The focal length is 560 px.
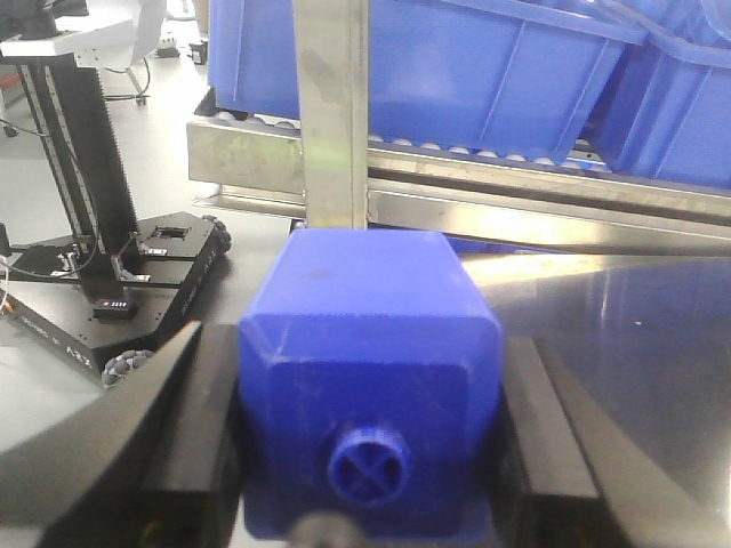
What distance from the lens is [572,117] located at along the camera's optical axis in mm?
672

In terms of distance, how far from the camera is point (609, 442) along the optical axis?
0.078 m

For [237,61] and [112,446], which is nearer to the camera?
[112,446]

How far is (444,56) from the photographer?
612mm

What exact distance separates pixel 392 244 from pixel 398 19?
0.518 meters

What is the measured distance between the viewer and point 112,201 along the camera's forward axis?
4.452 ft

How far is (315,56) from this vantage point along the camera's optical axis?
19.10 inches

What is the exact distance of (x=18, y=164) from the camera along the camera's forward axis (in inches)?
95.59

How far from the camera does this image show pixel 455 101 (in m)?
0.644

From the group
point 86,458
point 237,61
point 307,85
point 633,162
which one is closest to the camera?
point 86,458

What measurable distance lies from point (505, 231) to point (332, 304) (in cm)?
54.8

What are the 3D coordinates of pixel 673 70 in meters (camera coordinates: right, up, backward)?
(0.332, 0.184, -0.589)

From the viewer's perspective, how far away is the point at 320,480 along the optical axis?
89mm

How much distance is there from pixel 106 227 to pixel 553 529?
1.419 m

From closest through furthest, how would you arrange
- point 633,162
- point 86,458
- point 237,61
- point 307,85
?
point 86,458, point 307,85, point 237,61, point 633,162

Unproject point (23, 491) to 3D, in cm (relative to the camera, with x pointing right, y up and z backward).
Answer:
(-3.5, -2.6, -6.0)

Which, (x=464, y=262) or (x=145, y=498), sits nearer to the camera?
(x=145, y=498)

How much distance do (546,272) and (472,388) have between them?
0.538 m

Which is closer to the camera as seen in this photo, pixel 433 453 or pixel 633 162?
pixel 433 453

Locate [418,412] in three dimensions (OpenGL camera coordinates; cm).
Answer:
(1.0, -2.4, -8.4)

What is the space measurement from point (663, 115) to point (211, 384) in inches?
25.76

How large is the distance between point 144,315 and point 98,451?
4.229 feet

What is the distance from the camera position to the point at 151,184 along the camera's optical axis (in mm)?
2325
